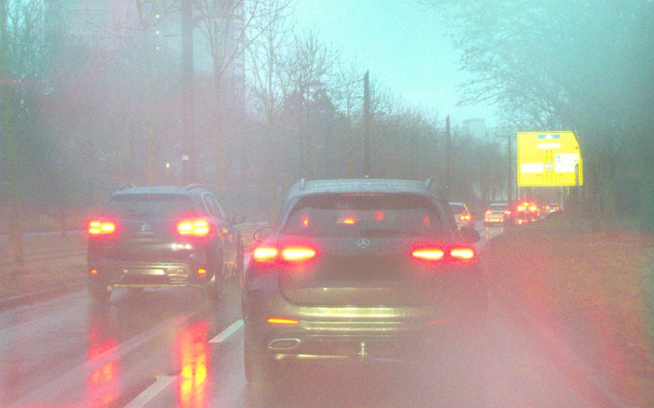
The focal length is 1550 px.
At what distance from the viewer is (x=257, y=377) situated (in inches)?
424

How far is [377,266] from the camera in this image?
428 inches

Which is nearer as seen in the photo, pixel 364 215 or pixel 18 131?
pixel 364 215

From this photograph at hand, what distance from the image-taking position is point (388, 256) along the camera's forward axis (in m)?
10.9

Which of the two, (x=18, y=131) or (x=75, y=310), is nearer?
(x=75, y=310)

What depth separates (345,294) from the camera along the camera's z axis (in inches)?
427

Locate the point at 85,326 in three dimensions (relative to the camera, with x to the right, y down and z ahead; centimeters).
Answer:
(-321, 162, 2066)

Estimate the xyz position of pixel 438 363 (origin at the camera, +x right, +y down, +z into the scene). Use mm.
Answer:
(779, 1115, 10813)

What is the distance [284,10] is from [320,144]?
3485cm

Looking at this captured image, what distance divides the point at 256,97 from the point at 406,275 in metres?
1.62

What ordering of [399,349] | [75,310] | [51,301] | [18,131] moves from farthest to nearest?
[18,131] > [51,301] > [75,310] > [399,349]

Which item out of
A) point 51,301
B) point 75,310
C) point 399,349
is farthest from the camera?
point 51,301

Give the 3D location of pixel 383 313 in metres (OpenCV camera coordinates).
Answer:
(0.40, 0.77, 10.85)

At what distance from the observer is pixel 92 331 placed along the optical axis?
20.7m

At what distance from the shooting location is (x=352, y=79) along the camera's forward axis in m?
10.9

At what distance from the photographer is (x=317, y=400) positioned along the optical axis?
35.5 ft

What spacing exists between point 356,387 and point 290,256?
102 centimetres

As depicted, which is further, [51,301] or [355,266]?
[51,301]

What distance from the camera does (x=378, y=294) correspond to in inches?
427

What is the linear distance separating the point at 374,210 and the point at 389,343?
0.94m

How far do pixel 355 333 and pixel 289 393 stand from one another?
622mm

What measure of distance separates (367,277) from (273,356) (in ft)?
2.81

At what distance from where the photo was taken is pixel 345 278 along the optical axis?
10885mm
